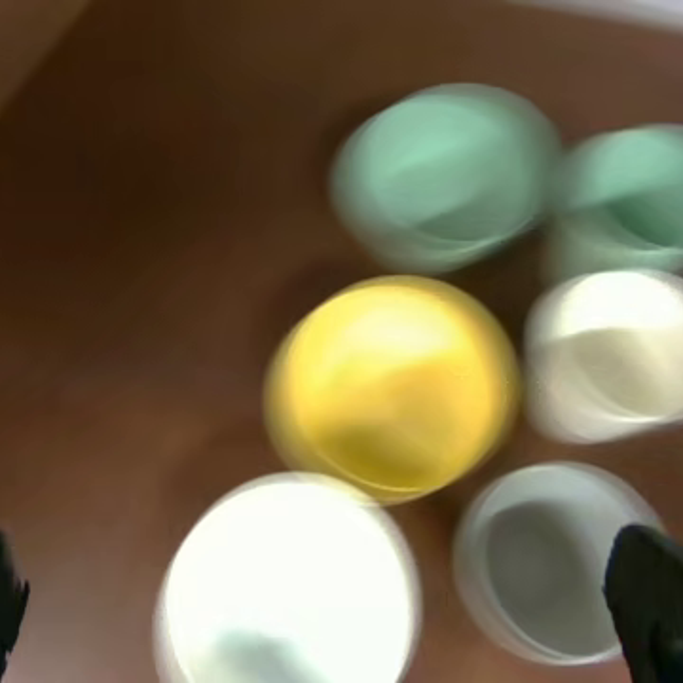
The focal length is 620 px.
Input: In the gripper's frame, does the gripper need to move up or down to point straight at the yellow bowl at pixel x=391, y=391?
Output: down
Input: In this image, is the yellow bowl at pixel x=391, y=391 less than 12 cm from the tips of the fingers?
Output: nope
